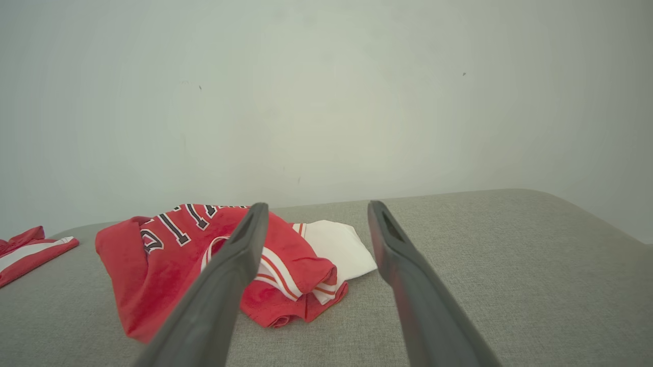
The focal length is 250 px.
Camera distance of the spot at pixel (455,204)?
41.7 cm
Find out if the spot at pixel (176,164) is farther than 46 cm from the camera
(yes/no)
yes
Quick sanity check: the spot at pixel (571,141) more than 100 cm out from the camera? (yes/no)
no
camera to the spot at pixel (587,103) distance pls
49.1 cm
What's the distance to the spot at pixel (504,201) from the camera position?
40.6 cm
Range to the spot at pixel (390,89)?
52.1 cm
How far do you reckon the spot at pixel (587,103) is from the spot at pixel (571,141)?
8.2 cm
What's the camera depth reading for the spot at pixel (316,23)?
48.5 cm
